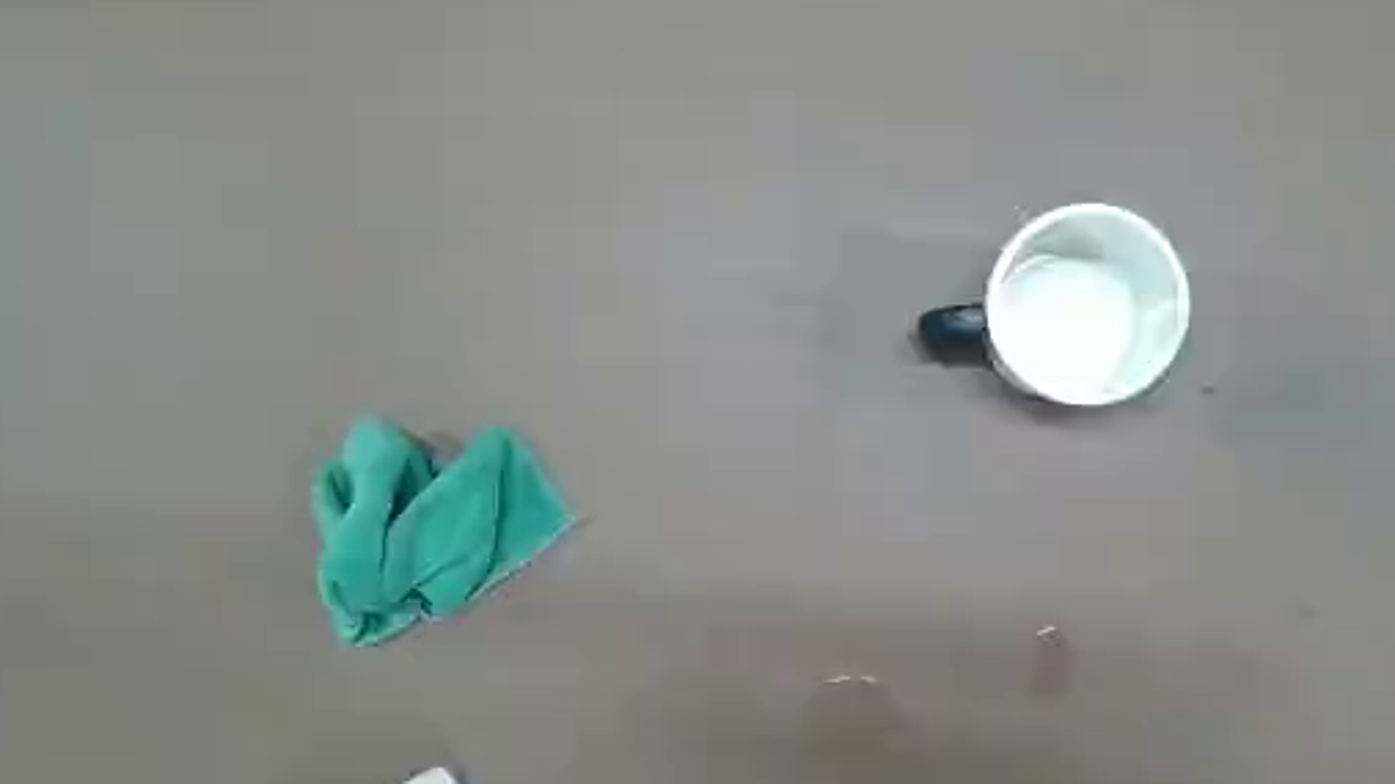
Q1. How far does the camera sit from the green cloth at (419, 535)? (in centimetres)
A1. ~56.6 centimetres.

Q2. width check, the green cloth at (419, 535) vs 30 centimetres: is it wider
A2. No.

